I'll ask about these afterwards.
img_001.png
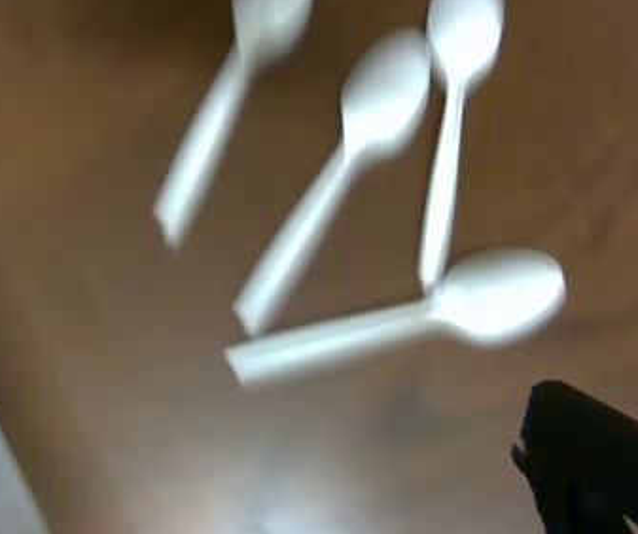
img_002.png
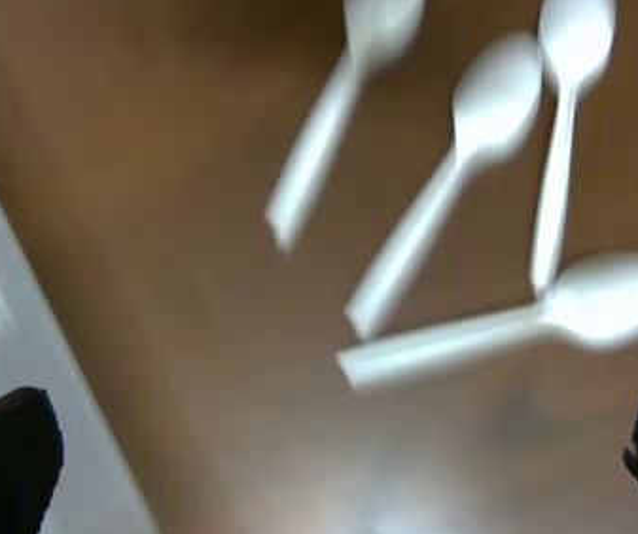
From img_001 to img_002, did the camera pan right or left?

left

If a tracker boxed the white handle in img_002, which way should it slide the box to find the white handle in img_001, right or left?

left

